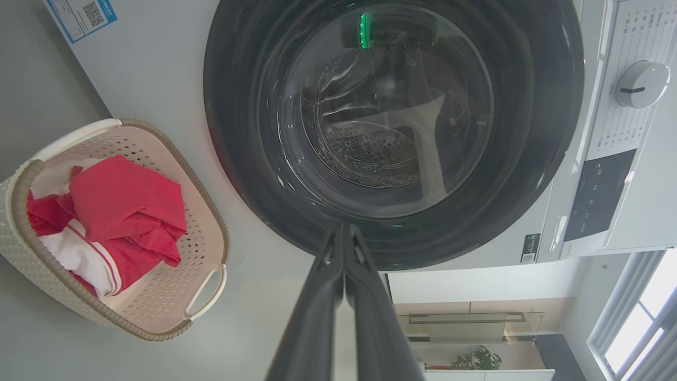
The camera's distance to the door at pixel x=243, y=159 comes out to 352 mm.
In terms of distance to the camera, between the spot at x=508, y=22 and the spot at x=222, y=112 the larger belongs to the spot at x=222, y=112.
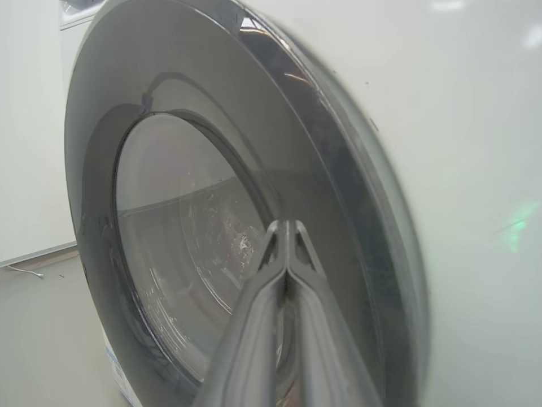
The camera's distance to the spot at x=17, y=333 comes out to 702 mm.
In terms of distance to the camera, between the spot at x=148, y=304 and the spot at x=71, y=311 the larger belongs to the spot at x=71, y=311.
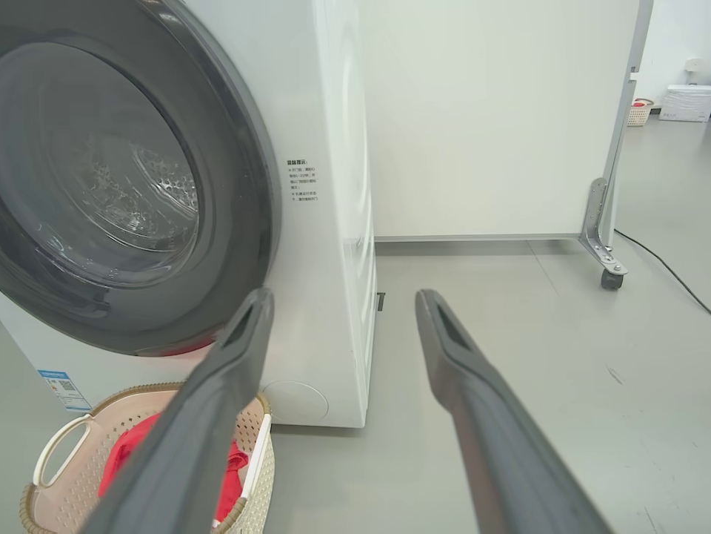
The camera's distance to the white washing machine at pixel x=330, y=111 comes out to 348 mm.
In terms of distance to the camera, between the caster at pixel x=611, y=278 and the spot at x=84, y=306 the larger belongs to the caster at pixel x=611, y=278.
